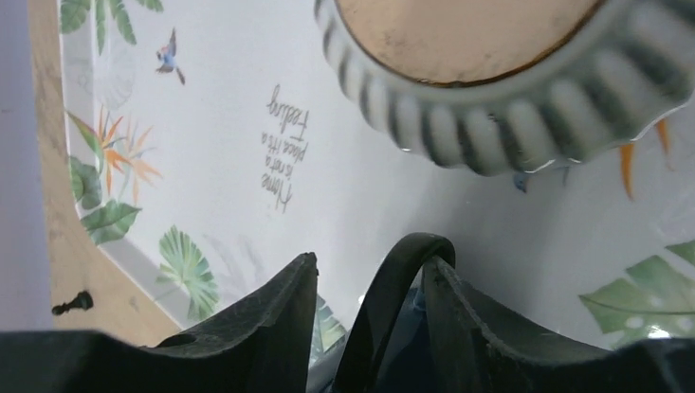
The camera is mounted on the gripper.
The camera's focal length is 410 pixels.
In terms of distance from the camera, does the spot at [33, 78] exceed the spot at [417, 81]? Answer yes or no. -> yes
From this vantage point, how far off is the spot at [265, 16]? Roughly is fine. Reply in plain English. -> Close to 20 cm.
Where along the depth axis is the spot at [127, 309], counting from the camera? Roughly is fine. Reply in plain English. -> The depth is 40 cm.
